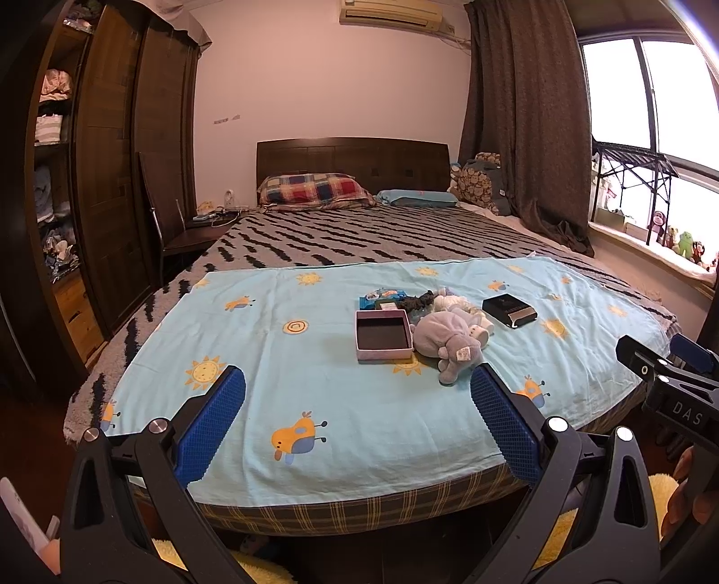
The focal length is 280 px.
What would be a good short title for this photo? Robot gripper facing a bed
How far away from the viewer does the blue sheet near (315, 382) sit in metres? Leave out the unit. 0.335
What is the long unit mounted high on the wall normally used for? Cooling or heating the room
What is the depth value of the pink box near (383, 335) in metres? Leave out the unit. 0.399
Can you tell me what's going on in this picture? A black gripper with blue pads faces a bed in a bedroom, where a plush toy, an open box and a few other small items lie on a patterned light blue cloth.
